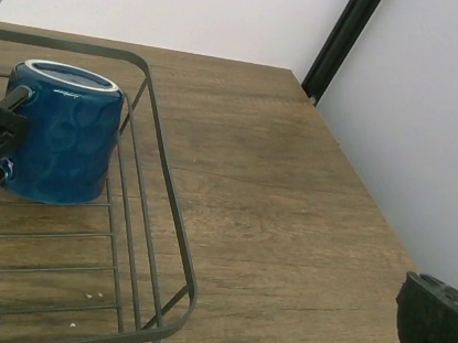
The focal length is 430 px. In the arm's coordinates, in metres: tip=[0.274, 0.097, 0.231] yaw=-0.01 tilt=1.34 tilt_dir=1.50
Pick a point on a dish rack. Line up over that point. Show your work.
Dish rack: pixel (93, 277)
Where the gripper would land: below the picture
Gap right in the picture ≈ -0.023 m
Gap up in the picture ≈ 0.143 m
Picture right, in the arm's axes = (cos(yaw), sin(yaw)) = (cos(-0.01), sin(-0.01)) = (1.000, -0.010)
Picture up, in the arm's axes = (-sin(yaw), cos(yaw)) = (0.010, 1.000)
Move = gap right · picture right + gap up · picture up = -0.023 · (1.000, -0.010) + 0.143 · (0.010, 1.000) = (-0.022, 0.143) m
Target = tip + move = (0.274, 0.097) + (-0.022, 0.143) = (0.252, 0.240) m
Length of the move = √((-0.022)² + 0.143²) = 0.145 m
Lined up before moving (within 0.02 m)? 0.145 ≥ 0.02, so no
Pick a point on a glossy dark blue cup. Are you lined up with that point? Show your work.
Glossy dark blue cup: pixel (73, 106)
Where the gripper would land: below the picture
Gap right in the picture ≈ -0.061 m
Gap up in the picture ≈ 0.188 m
Picture right, in the arm's axes = (cos(yaw), sin(yaw)) = (cos(-0.01), sin(-0.01)) = (1.000, -0.010)
Picture up, in the arm's axes = (-sin(yaw), cos(yaw)) = (0.010, 1.000)
Move = gap right · picture right + gap up · picture up = -0.061 · (1.000, -0.010) + 0.188 · (0.010, 1.000) = (-0.059, 0.189) m
Target = tip + move = (0.274, 0.097) + (-0.059, 0.189) = (0.215, 0.286) m
Length of the move = √((-0.059)² + 0.189²) = 0.198 m
Lined up (within 0.02 m)? 0.198 ≥ 0.02, so no
